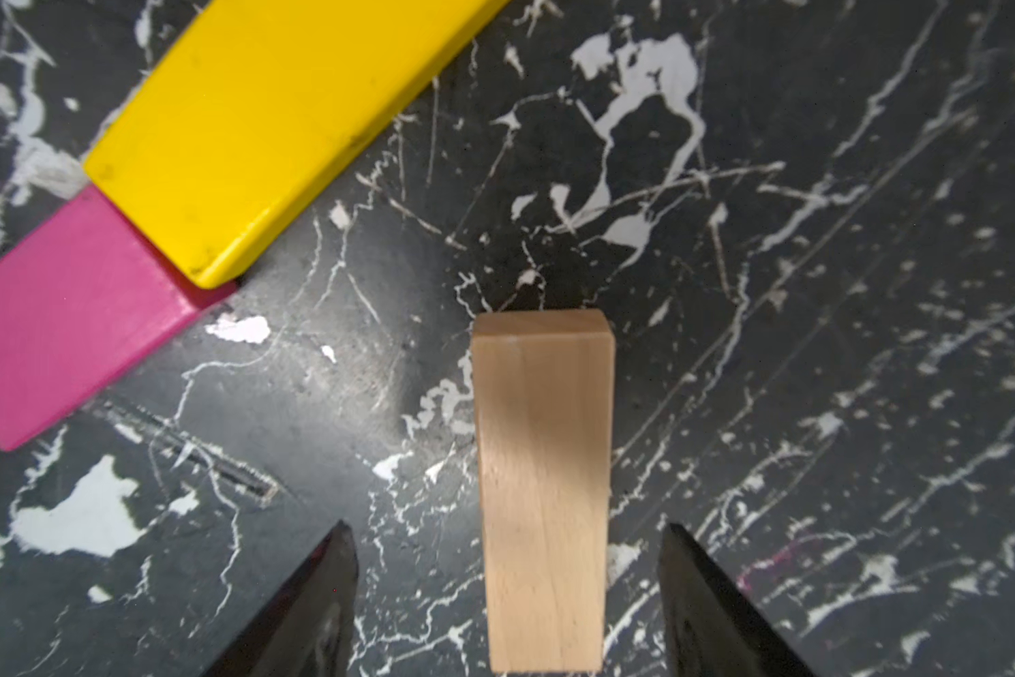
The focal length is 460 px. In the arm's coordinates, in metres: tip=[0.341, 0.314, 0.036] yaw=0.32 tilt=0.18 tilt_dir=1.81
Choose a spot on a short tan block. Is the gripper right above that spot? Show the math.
Short tan block: pixel (543, 491)
Where the gripper would land: (512, 513)
Gap right in the picture ≈ 0.006 m
Gap up in the picture ≈ 0.005 m
Picture right, in the arm's axes = (cos(yaw), sin(yaw)) = (cos(0.32), sin(0.32)) = (0.949, 0.315)
Picture up, in the arm's axes = (-sin(yaw), cos(yaw)) = (-0.315, 0.949)
Move = gap right * picture right + gap up * picture up = 0.006 * (0.949, 0.315) + 0.005 * (-0.315, 0.949) = (0.004, 0.007) m
New position = tip + move = (0.341, 0.314) + (0.004, 0.007) = (0.345, 0.321) m
Length of the move = sqrt(0.004^2 + 0.007^2) = 0.008 m
Lined up (within 0.02 m)? 0.008 < 0.02, so yes
